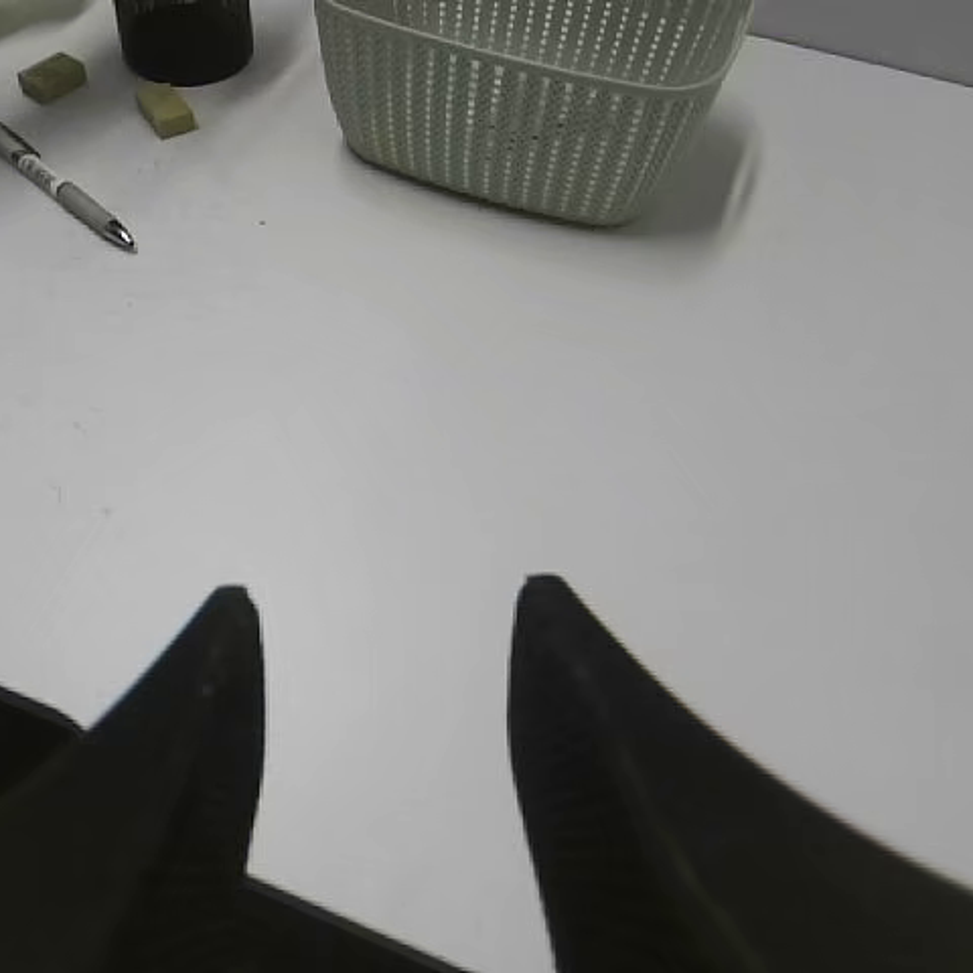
What left-right and up-down translation of the end effector aligns it with the basket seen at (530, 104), leaving depth alone?
A. 71 mm left, then 28 mm down B. 71 mm right, then 28 mm down C. 71 mm right, then 28 mm up D. 71 mm left, then 28 mm up
C

if the hand moves 190 mm straight ahead, does it still fall short of the basket
A. Yes B. No
A

